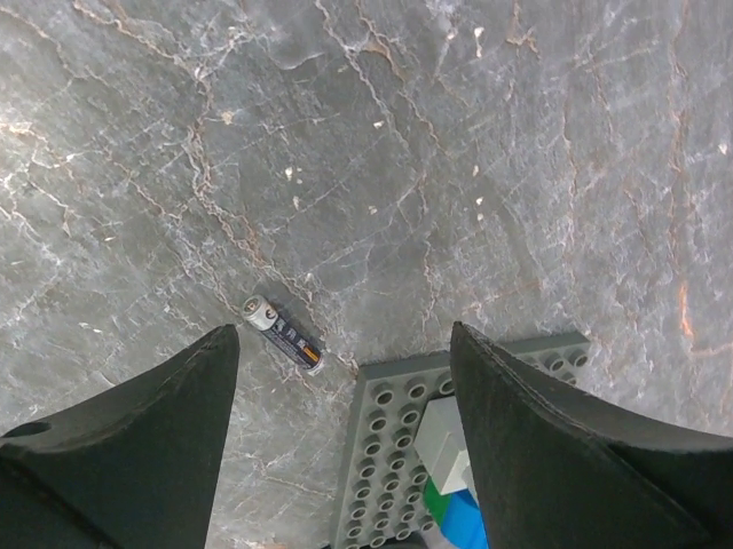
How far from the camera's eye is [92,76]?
0.12 metres

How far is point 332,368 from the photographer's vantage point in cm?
21.0

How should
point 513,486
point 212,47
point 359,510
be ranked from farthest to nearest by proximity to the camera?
point 359,510 > point 212,47 > point 513,486

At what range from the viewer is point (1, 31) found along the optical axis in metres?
0.11

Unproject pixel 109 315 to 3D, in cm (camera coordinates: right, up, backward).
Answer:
(-8.4, -1.3, -15.8)

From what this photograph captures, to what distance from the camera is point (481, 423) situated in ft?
0.38

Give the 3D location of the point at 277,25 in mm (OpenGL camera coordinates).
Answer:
(-24, 69, -135)

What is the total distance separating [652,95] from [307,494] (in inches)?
9.37

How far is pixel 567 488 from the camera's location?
0.07 meters

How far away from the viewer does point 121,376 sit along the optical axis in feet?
0.56

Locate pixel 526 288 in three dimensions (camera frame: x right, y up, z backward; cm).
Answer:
(7.4, -0.7, -23.2)

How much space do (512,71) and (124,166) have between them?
0.425 ft

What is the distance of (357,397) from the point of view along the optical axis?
219 millimetres

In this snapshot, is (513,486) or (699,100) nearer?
(513,486)

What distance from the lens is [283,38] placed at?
0.14m

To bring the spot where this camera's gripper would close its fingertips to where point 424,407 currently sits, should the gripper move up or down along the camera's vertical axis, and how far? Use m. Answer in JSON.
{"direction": "down", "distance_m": 0.045}

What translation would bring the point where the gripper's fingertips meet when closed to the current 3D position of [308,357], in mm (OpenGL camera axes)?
(-15, -14, -39)

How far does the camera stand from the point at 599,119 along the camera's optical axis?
197 mm

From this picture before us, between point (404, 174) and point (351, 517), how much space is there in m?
0.18

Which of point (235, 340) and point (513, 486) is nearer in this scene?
point (513, 486)

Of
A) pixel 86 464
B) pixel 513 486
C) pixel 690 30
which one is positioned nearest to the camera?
pixel 86 464

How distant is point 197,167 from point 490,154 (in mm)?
105

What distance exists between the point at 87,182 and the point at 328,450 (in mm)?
161

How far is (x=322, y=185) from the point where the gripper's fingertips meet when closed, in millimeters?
50

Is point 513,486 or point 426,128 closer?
point 513,486

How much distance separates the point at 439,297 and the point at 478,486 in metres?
0.10

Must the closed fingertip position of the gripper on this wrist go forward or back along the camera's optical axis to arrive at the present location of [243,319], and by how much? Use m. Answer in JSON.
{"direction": "forward", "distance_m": 0.030}
